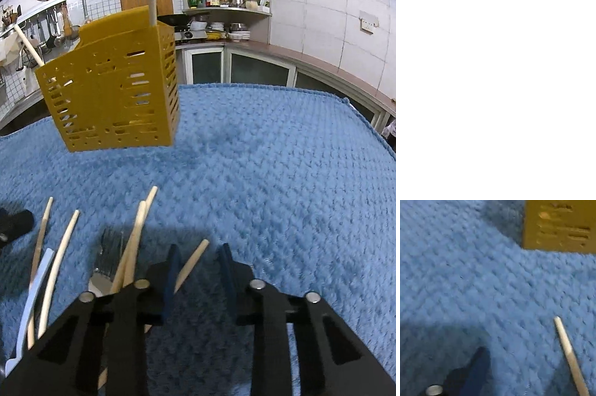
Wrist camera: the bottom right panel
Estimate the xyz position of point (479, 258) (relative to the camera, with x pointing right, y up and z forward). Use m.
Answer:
(-0.019, 0.038, 0.202)

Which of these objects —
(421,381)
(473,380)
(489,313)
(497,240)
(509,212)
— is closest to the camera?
(473,380)

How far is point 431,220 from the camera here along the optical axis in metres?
0.25

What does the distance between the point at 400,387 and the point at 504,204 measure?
9.40 inches

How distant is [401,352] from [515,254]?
137 mm

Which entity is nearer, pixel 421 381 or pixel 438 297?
pixel 421 381

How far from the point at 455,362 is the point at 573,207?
0.16 m

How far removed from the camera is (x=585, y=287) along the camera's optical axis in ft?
0.57

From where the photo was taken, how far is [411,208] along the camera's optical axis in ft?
0.90

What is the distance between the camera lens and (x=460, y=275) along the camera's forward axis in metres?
0.19

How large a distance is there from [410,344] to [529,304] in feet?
0.34

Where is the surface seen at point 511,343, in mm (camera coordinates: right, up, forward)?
(9, -33, 150)

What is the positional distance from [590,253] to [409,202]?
0.27 meters

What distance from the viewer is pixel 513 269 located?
190mm

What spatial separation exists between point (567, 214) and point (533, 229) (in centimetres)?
3.5

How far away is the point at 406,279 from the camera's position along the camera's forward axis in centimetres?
19.4

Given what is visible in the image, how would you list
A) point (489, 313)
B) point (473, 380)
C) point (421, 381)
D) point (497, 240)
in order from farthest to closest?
point (497, 240), point (489, 313), point (421, 381), point (473, 380)

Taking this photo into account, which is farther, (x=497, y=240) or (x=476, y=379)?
(x=497, y=240)

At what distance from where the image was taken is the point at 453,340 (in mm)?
155

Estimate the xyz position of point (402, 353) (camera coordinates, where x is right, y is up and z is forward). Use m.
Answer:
(-0.078, -0.043, 0.152)

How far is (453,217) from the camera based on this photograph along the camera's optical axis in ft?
0.81

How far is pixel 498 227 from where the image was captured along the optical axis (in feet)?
0.74

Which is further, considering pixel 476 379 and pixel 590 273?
pixel 590 273
